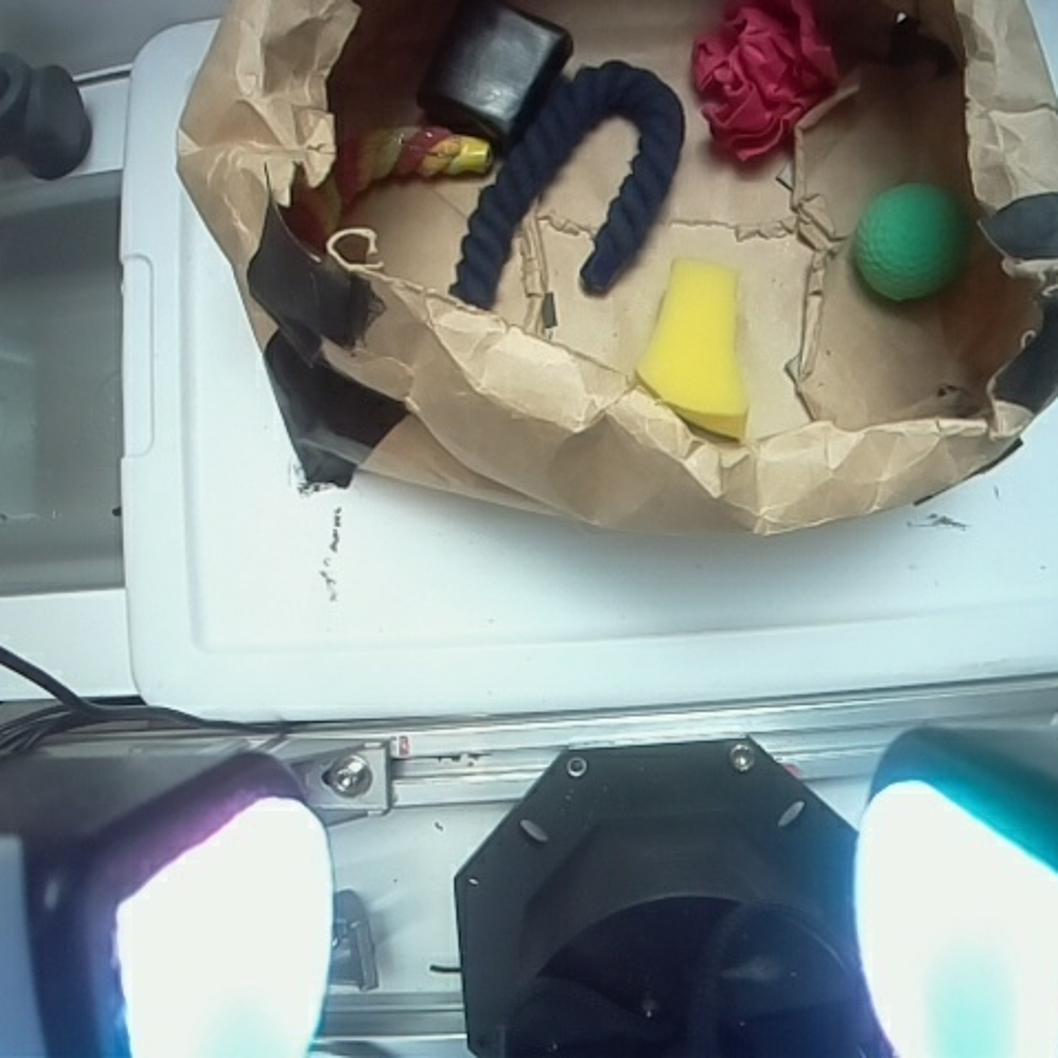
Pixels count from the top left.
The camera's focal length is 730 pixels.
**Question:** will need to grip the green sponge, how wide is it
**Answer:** approx. 39 mm

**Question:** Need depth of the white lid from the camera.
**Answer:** approx. 278 mm

